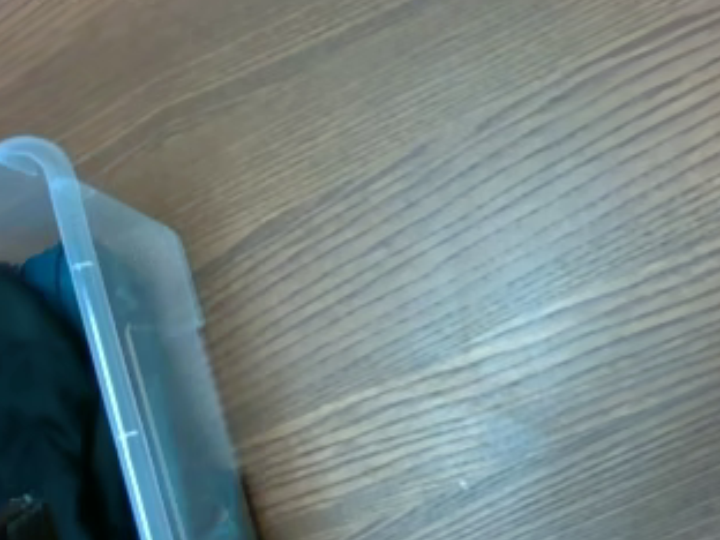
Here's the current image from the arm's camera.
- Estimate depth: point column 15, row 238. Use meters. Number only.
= 0.434
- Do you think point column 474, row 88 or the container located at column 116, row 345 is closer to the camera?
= container located at column 116, row 345
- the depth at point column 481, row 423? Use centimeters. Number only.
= 42.3
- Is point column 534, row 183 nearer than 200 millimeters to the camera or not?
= No
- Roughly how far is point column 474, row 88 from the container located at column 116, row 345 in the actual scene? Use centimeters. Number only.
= 25.0
